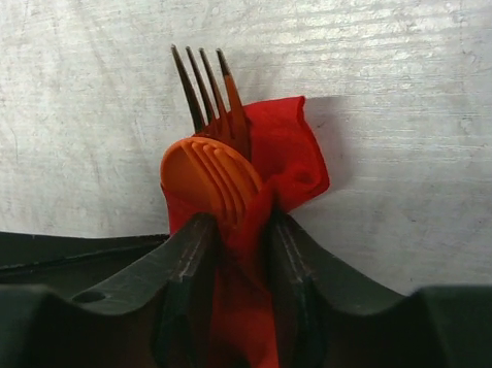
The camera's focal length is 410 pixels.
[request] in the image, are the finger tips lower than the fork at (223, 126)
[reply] yes
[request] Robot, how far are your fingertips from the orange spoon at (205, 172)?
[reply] 24 millimetres
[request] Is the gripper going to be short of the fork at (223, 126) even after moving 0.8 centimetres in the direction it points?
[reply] yes
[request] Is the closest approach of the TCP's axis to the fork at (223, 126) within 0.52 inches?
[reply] no
